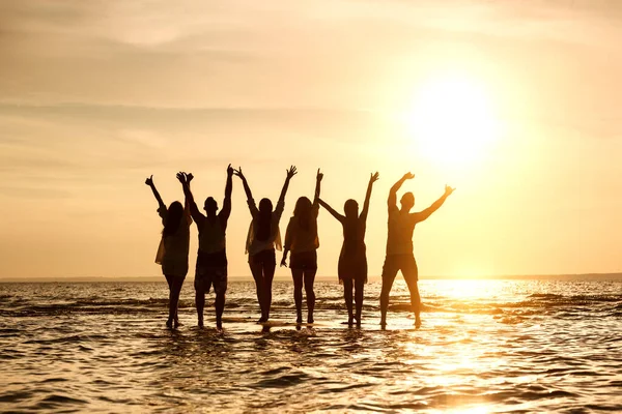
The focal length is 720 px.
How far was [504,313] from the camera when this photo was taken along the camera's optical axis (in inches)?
896

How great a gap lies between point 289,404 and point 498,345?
6108 millimetres

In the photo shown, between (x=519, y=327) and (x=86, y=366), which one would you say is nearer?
(x=86, y=366)

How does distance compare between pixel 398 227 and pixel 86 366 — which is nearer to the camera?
pixel 86 366

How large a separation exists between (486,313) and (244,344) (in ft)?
42.3

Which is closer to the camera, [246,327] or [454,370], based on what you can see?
[454,370]

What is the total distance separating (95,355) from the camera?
11.0 metres

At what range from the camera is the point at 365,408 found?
690 cm

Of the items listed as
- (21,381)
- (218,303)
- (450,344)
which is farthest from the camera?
(218,303)

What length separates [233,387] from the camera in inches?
316

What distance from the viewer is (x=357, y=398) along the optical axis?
7.36 metres

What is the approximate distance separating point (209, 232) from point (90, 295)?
36772 mm

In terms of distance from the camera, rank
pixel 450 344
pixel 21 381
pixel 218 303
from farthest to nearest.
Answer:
pixel 218 303
pixel 450 344
pixel 21 381

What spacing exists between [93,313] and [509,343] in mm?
14803

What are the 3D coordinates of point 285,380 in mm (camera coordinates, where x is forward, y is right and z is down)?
(8547, -303, 2074)

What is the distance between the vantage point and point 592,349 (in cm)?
1163

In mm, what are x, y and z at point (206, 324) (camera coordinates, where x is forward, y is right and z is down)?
(16797, -2446, 2763)

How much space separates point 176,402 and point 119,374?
2.16 m

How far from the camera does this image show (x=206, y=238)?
14.9 m

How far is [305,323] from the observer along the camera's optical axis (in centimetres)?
1672

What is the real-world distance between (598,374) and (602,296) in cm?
3208

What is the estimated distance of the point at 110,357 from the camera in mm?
10742

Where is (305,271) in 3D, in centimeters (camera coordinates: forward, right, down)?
(1573, -13, 143)
